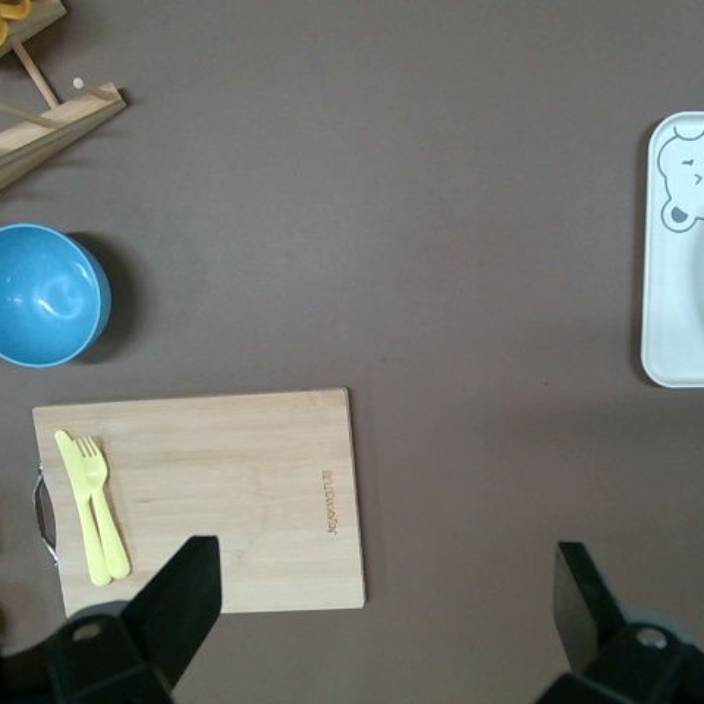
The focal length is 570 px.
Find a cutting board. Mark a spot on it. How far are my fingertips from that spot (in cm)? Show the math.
Where the fingertips would meet: pixel (388, 573), depth ≈ 16.4 cm
Cutting board: pixel (251, 470), depth ≈ 58.9 cm
Forward = object depth − fingertip depth = 58.9 − 16.4 = 42.5 cm
Right of the fingertips ≈ -16.9 cm
Down from the fingertips ≈ 5.4 cm
Distance = √(forward² + right² + down²) = √(42.5² + (-16.9)² + 5.4²) = 46.1 cm
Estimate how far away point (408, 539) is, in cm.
60.7
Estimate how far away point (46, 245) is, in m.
0.551
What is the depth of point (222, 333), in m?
0.583
